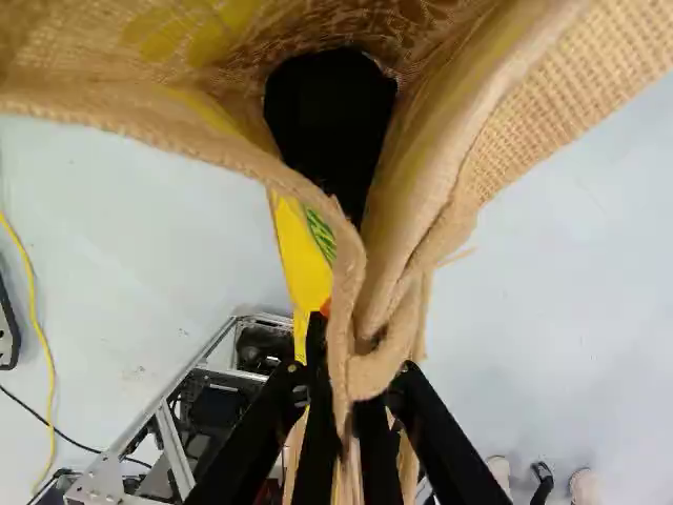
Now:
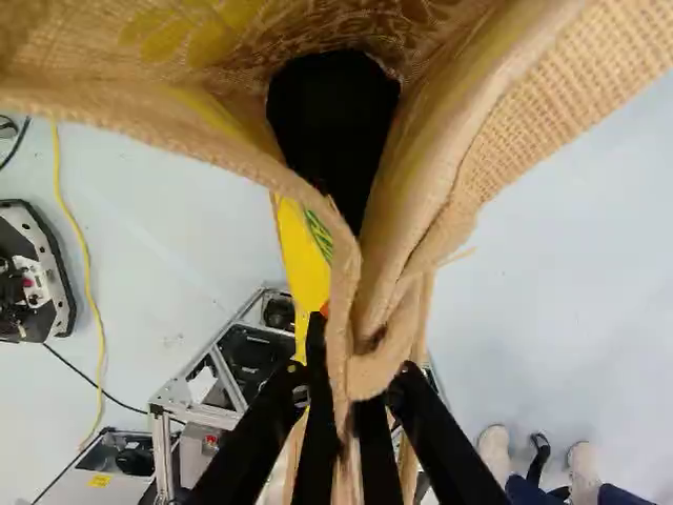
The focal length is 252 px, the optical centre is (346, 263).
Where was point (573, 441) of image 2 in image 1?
[575, 468]
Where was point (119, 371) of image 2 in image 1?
[72, 408]
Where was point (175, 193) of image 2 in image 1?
[133, 205]
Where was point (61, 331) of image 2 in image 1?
[4, 364]
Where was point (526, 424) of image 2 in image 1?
[526, 450]
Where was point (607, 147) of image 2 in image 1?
[611, 160]
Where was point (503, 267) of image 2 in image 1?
[503, 288]
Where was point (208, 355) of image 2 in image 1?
[154, 416]
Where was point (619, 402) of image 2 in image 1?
[621, 425]
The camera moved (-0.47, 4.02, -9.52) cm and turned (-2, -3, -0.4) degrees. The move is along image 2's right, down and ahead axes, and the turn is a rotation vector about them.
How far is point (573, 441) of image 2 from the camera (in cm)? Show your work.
Same point in image 1: (575, 468)
Lens distortion: too large to triangulate
Depth ≈ 111.3 cm
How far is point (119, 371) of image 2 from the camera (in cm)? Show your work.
Same point in image 1: (72, 408)
Lens distortion: too large to triangulate
Depth ≈ 110.3 cm
